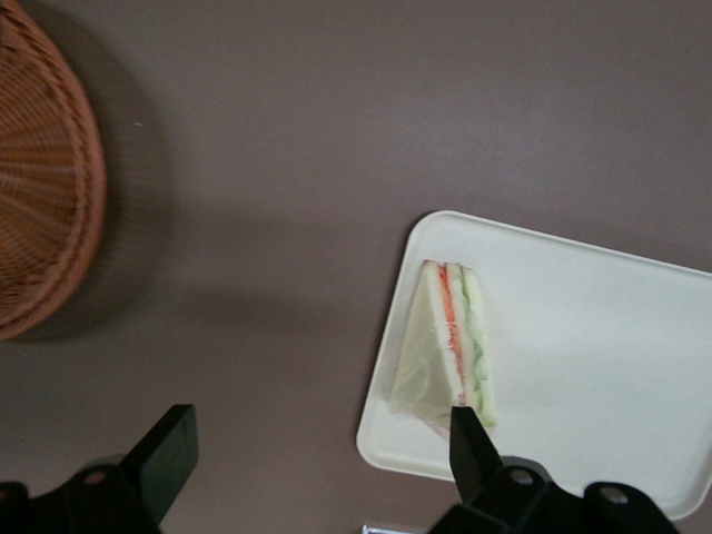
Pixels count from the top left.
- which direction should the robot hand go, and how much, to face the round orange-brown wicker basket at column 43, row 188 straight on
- left 25.1 centimetres; up 8.9 centimetres
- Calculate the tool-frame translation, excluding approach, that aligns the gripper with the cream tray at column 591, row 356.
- right 24.2 centimetres; down 7.2 centimetres
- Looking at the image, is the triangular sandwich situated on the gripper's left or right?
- right
